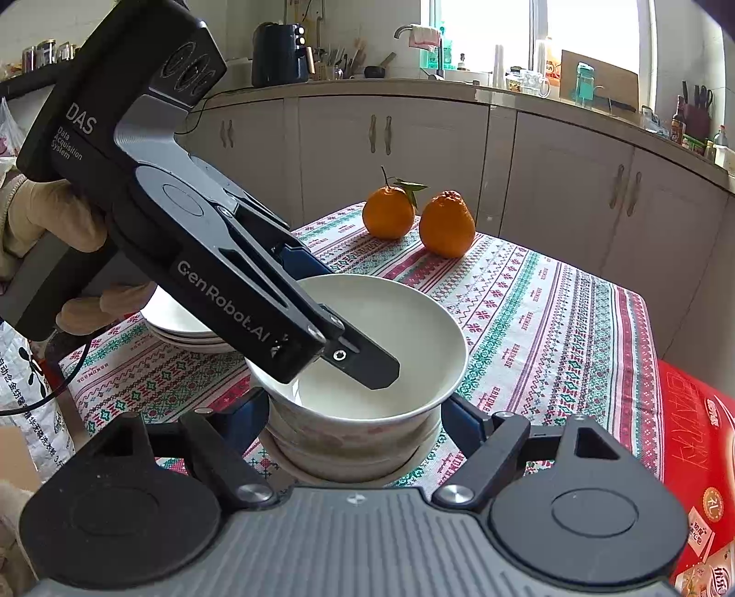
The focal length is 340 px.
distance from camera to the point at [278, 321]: 9.5 centimeters
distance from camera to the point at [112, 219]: 8.3 centimeters
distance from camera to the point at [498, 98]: 79.2 centimeters
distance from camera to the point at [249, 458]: 21.8 centimeters
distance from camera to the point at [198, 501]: 5.0 centimeters
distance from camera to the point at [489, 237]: 54.6 centimeters
